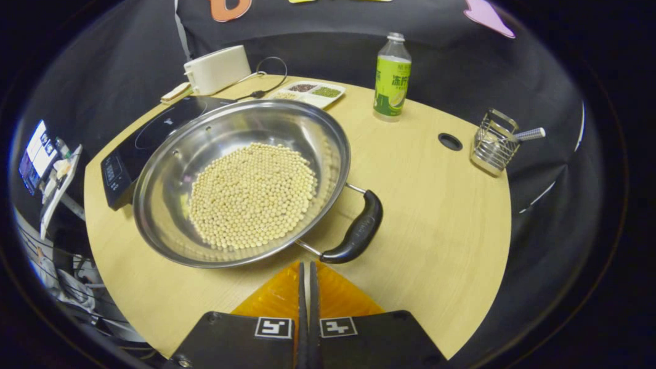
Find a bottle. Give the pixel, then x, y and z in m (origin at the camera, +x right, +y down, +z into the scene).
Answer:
(392, 78), at (0.122, -0.215, 0.296)

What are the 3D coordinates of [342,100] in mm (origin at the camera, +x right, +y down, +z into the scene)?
(42, -236, 447)

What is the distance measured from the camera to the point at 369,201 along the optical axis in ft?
0.538

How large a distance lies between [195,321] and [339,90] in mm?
581

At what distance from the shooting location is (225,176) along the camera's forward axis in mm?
246

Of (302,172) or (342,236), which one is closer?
(342,236)

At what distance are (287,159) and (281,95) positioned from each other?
280mm

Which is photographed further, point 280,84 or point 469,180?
point 280,84

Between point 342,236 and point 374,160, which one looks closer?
point 342,236

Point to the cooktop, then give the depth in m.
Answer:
(145, 146), 0.267 m

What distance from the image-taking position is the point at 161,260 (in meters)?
0.178

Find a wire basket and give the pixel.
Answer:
[491,146]

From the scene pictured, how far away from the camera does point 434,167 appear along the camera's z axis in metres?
0.292

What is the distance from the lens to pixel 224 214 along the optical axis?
213mm

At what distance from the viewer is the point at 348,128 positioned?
363 mm

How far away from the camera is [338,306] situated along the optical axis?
0.283 feet

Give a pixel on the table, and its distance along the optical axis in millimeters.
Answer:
[431,207], 241 millimeters

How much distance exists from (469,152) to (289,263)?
0.390 meters

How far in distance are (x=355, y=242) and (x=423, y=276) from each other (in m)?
0.119

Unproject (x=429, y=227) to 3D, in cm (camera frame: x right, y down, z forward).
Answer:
(13.0, 6.0, 22.2)

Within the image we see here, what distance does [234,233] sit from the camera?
19.8 cm
